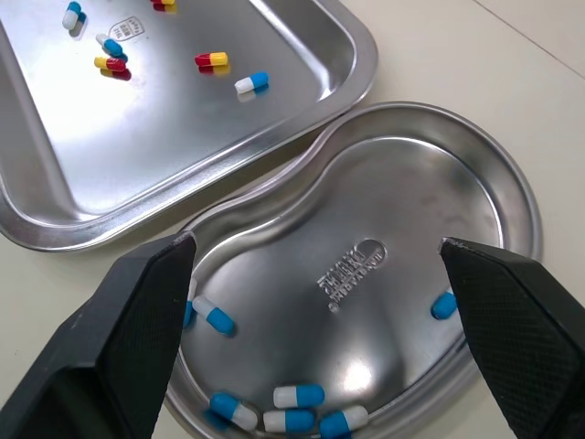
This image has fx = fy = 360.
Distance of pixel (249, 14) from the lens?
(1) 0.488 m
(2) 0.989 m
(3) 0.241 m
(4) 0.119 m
(3) 0.241 m
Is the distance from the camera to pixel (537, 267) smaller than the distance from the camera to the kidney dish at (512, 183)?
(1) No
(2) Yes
(2) Yes
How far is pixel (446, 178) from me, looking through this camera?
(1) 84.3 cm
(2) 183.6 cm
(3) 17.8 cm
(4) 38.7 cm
(3) 17.8 cm
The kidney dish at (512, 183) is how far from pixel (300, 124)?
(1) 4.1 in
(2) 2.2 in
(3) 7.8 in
(1) 4.1 in
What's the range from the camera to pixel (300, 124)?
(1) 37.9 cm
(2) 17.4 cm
(2) 17.4 cm
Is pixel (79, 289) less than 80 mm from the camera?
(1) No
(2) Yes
(1) No
